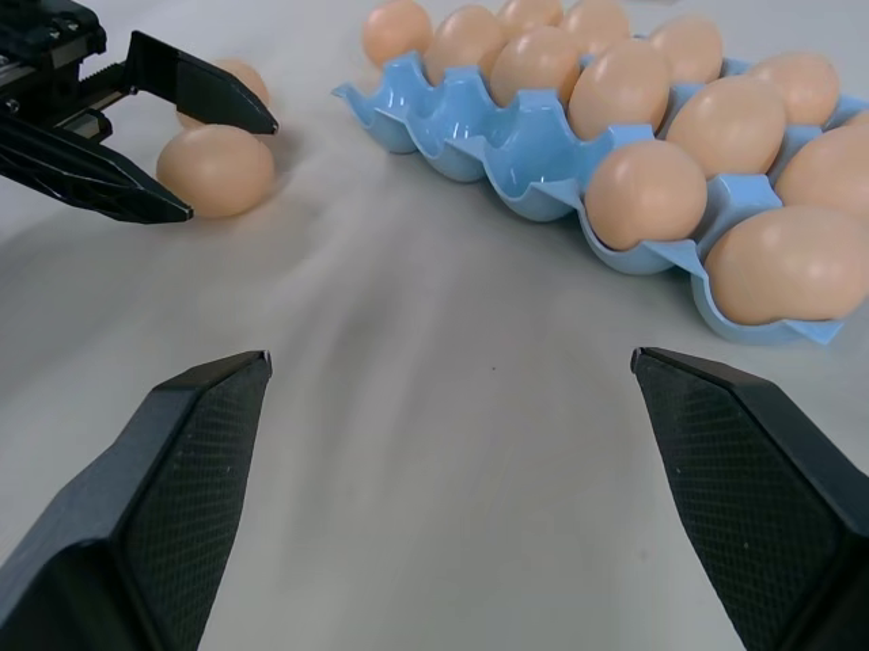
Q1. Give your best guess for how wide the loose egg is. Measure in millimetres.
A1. ~52 millimeters

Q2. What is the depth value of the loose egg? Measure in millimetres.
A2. ~242 millimeters

